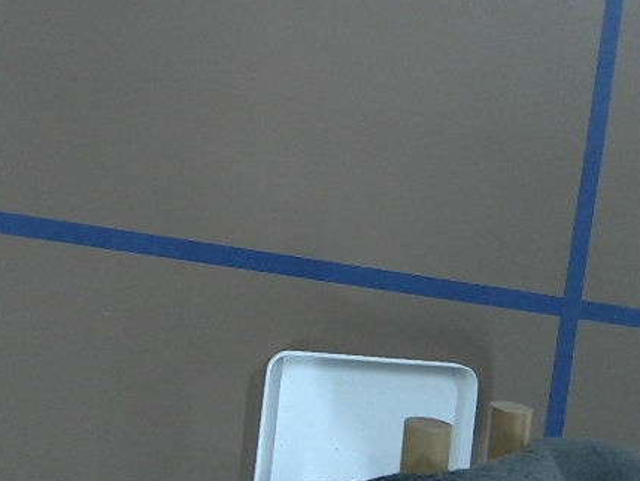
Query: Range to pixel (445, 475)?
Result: Estimated at 21.2 cm.
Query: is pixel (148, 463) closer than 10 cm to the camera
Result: No
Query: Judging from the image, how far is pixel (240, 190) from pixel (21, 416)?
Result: About 14.5 cm.
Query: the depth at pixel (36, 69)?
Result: 31.8 cm.
